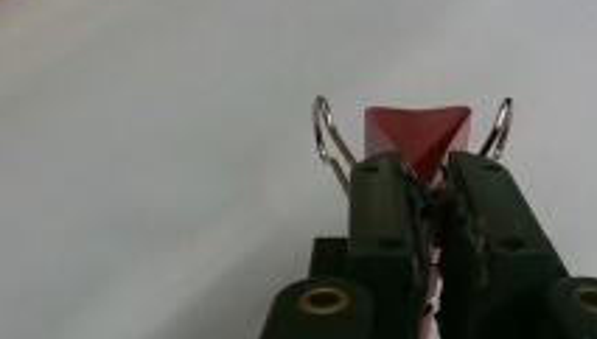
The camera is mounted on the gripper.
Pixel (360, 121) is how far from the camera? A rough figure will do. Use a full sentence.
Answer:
Pixel (360, 121) has a depth from the camera of 219 mm.
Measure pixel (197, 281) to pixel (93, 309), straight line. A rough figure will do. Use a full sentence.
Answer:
Measured in 3D, the distance from pixel (197, 281) to pixel (93, 309) is 31 mm.
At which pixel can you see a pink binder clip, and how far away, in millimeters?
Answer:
(416, 133), 102 mm
